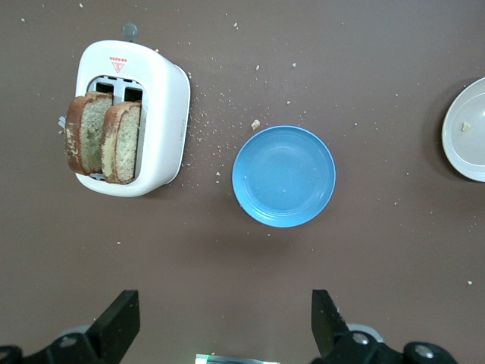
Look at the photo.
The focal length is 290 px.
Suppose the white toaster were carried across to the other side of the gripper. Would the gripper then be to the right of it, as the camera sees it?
No.
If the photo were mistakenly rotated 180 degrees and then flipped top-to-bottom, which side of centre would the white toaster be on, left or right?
Right.
